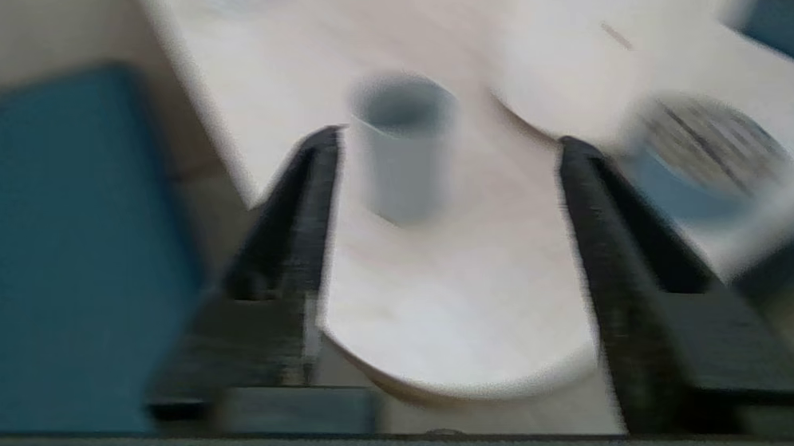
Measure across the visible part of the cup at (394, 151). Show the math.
True span ≈ 6.7 cm
Edges: (365, 157), (445, 143)
Span in the image = sqrt((445 - 365)^2 + (157 - 143)^2) = 81 px
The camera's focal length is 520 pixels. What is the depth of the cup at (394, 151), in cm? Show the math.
Depth = focal length * true span / span in the image = 520 * 6.7 / 81 = 43.0 cm
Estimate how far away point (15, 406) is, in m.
0.631
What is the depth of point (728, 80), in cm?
63.9
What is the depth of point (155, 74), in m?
1.343
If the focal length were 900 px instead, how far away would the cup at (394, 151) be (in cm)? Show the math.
Depth = focal length * true span / span in the image = 900 * 6.7 / 81 = 74.4 cm
